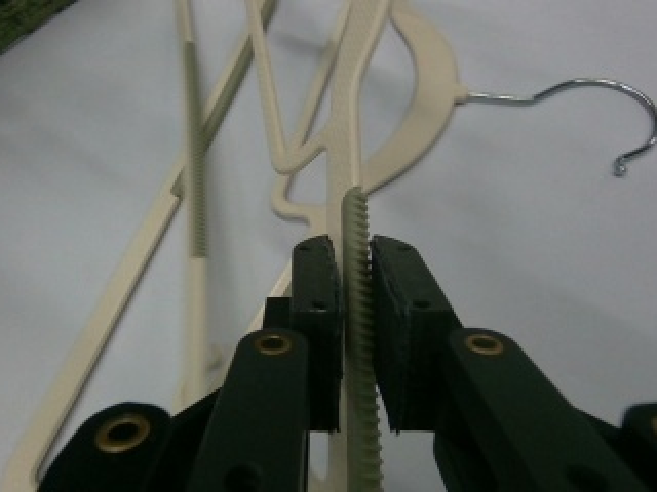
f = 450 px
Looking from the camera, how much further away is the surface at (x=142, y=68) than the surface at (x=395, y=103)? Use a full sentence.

Relative to the camera, the surface at (x=142, y=68) is deeper than the surface at (x=395, y=103) by 48 mm.

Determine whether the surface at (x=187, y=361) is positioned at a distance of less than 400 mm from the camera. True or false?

True

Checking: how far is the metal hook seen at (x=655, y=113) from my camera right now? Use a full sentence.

In camera coordinates, the metal hook seen at (x=655, y=113) has a depth of 187 mm.

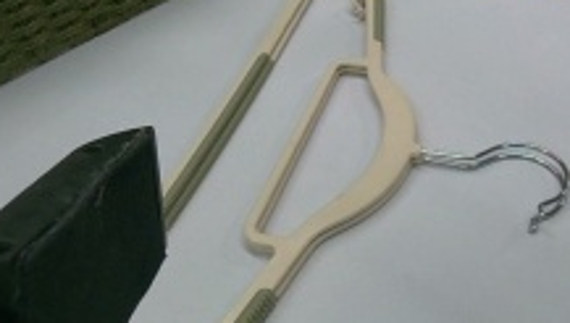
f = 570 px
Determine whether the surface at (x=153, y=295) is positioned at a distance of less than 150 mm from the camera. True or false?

False

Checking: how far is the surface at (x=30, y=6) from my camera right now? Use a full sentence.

In camera coordinates, the surface at (x=30, y=6) has a depth of 427 mm.

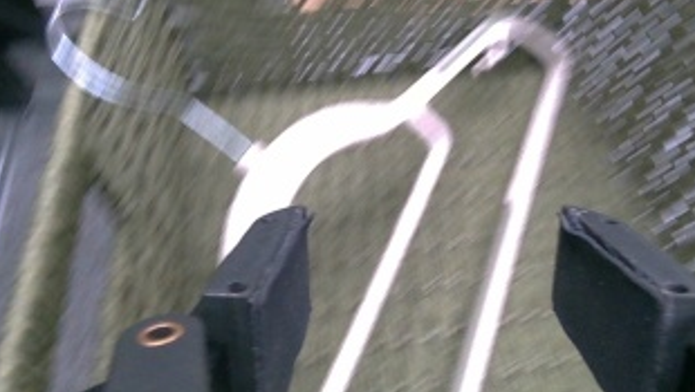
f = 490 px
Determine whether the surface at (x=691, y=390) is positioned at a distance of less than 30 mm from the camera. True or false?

False

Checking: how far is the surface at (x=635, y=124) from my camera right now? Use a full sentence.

In camera coordinates, the surface at (x=635, y=124) has a depth of 260 mm.

